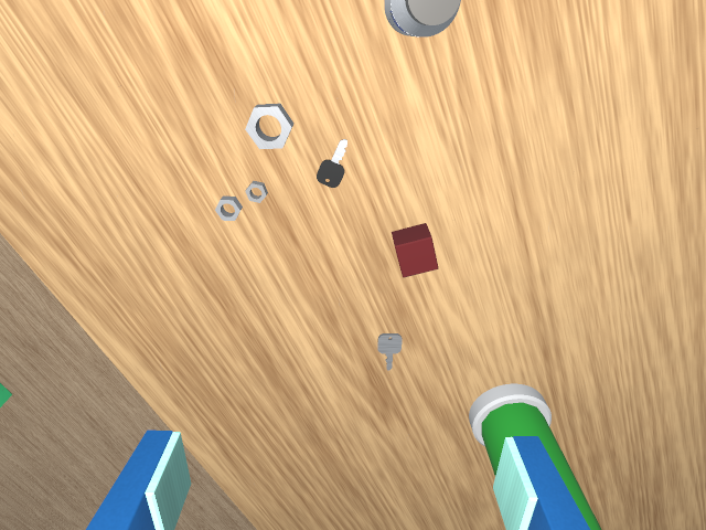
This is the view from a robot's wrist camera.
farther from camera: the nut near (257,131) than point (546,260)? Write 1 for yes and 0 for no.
0
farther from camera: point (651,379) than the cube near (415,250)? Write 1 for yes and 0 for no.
1
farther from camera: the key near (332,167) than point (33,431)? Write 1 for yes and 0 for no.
0
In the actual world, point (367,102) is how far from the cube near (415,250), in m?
~0.128m
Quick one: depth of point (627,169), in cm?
~38.5cm
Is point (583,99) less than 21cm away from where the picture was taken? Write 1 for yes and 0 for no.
0
